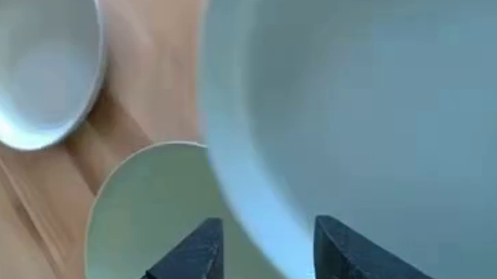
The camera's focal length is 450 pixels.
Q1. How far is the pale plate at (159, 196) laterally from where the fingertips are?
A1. 0.070m left

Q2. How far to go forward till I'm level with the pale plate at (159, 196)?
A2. ~0.258m

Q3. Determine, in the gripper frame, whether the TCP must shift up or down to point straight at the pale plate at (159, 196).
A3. down

